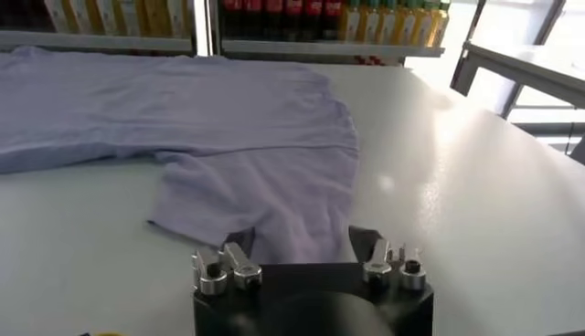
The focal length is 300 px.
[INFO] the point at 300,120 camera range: 395 mm
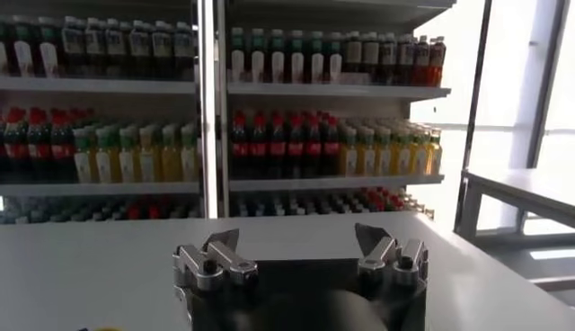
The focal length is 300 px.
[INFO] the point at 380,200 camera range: 1286 mm
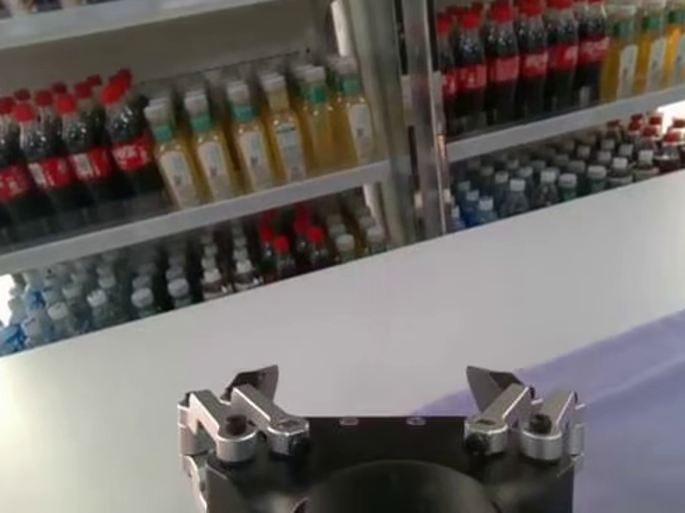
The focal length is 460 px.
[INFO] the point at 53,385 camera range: 337 mm
